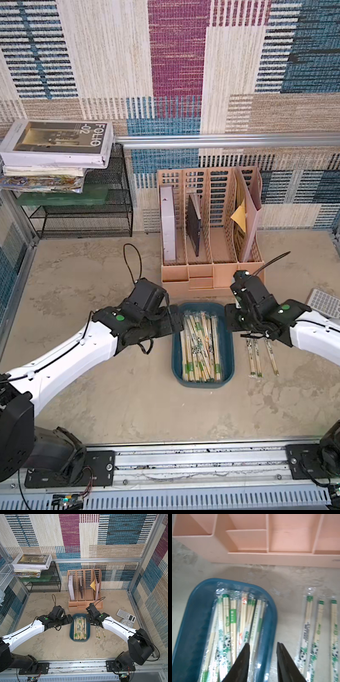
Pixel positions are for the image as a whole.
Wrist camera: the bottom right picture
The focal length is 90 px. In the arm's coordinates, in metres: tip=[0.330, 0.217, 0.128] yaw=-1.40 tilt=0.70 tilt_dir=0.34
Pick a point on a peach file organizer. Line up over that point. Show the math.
Peach file organizer: at (290, 543)
Where the gripper would land: (268, 641)
Offset right in the picture: about 0.046 m
Offset up in the picture: about 0.170 m
Picture right, in the arm's axes = (cos(yaw), sin(yaw)) = (cos(-1.40), sin(-1.40)) = (0.170, -0.985)
Picture up, in the arm's axes = (-sin(yaw), cos(yaw)) = (0.985, 0.170)
Move = offset right * picture right + offset up * picture up = 0.046 * (0.170, -0.985) + 0.170 * (0.985, 0.170) = (0.175, -0.016) m
New position = tip + move = (0.330, 0.217) + (0.175, -0.016) = (0.505, 0.201) m
Length of the move = sqrt(0.175^2 + (-0.016)^2) = 0.176 m
Lined up to begin with (within 0.02 m)? 0.176 >= 0.02, so no
